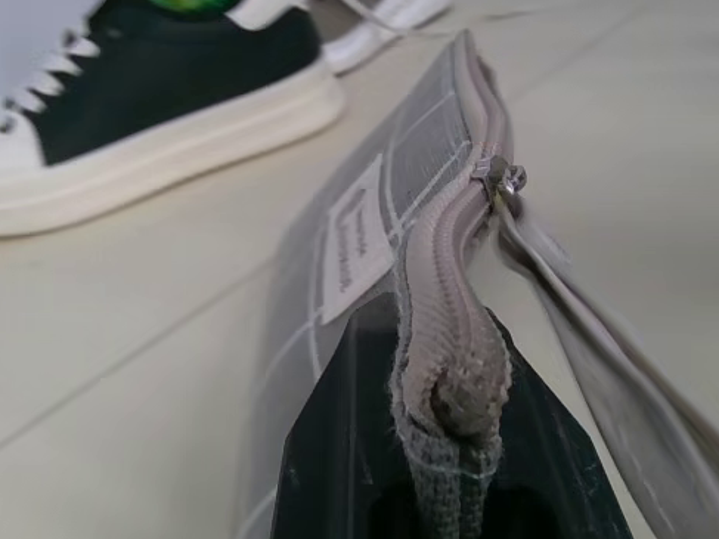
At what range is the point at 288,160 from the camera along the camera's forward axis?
0.35 metres

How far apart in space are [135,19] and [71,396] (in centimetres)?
21.7

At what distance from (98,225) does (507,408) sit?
1.066 feet

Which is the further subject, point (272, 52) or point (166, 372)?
point (272, 52)

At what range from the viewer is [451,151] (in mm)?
135

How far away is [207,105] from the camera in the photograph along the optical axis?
341mm

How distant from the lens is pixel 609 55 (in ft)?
1.24

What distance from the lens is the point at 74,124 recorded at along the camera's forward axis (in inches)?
12.90

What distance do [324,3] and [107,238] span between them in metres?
0.25

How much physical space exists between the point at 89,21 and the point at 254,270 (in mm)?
199

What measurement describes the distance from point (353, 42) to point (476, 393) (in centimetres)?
43.7

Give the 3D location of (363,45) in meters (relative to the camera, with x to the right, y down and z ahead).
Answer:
(0.004, -0.179, 0.460)

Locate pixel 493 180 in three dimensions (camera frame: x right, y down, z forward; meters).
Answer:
(0.025, -0.016, 0.107)

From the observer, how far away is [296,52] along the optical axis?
0.35 metres

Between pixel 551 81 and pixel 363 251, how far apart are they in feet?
0.89

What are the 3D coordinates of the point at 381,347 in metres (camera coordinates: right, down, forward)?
(0.003, 0.009, 0.069)

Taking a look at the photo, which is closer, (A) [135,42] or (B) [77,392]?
(B) [77,392]

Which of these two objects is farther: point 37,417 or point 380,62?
point 380,62

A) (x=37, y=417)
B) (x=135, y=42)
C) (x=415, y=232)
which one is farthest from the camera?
(x=135, y=42)

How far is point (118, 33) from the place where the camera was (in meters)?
0.33

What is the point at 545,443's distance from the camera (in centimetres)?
6.0

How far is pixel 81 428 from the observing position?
0.20 m

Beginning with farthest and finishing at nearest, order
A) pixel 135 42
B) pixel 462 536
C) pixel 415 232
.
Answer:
pixel 135 42 > pixel 415 232 > pixel 462 536
